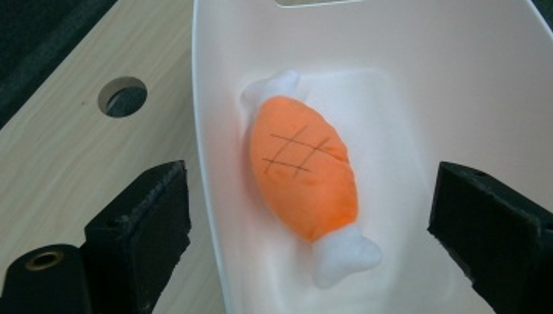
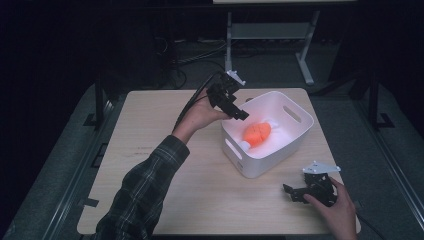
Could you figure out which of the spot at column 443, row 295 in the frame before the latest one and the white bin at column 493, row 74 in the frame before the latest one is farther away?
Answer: The spot at column 443, row 295 in the frame before the latest one
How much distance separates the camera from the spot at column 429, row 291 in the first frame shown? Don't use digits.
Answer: Ten inches
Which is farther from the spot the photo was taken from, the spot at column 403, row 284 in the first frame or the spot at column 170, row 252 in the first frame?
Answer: The spot at column 403, row 284 in the first frame
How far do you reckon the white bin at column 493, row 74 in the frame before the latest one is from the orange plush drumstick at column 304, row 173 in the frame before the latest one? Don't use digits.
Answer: Six inches
